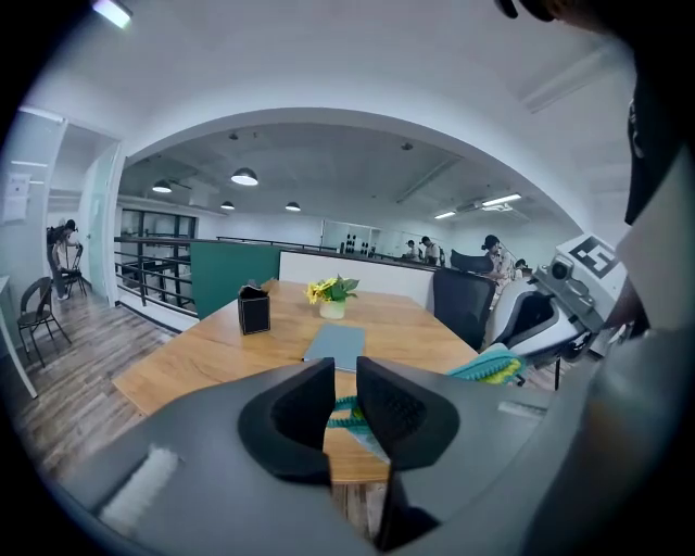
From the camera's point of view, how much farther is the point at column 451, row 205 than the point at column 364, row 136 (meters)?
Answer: approx. 2.16 m
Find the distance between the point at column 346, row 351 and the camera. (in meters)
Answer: approx. 0.45 m
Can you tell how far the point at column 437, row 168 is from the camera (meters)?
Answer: approx. 3.11 m
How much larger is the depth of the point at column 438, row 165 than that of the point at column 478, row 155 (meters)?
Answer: approx. 1.89 m
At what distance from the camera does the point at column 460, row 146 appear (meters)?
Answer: approx. 1.08 m
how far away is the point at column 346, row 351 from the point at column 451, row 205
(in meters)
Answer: approx. 6.10 m
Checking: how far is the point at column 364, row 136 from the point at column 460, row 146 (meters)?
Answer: approx. 2.23 m
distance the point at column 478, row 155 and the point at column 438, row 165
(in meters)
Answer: approx. 2.45 m
